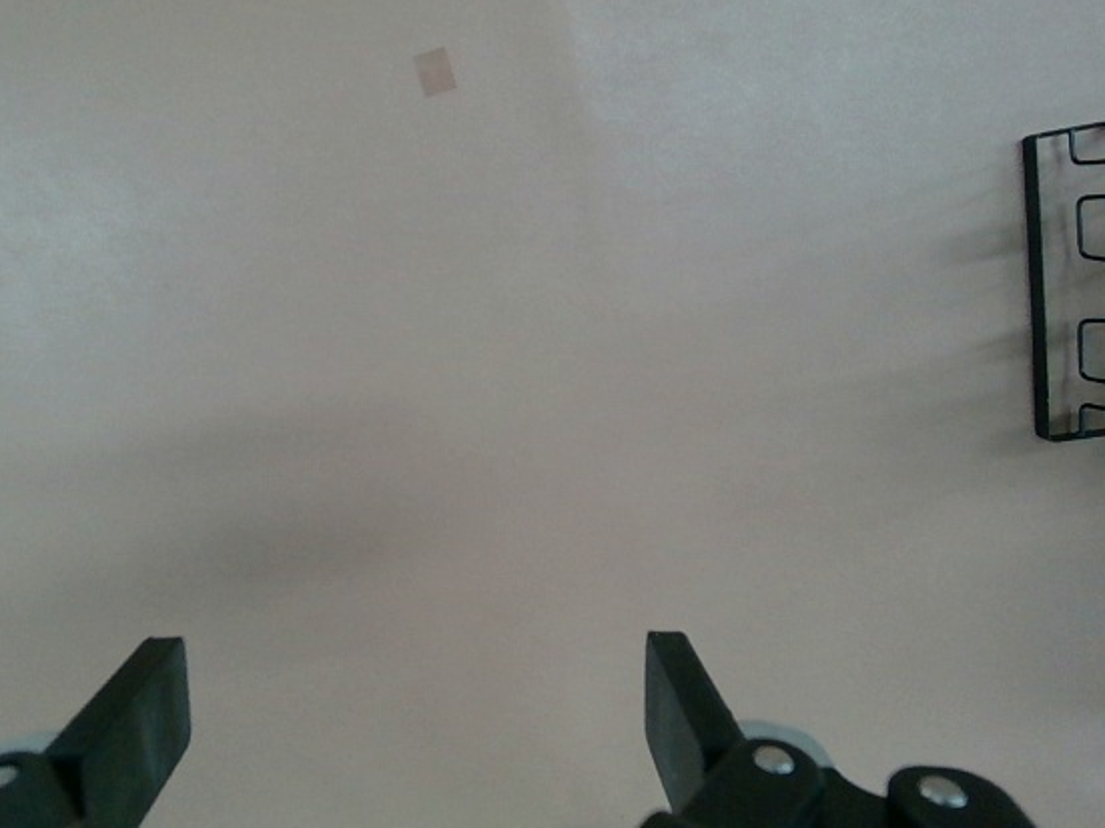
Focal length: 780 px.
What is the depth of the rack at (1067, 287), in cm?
56.8
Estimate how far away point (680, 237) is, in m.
0.564
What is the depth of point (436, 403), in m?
0.586
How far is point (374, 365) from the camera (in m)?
0.583
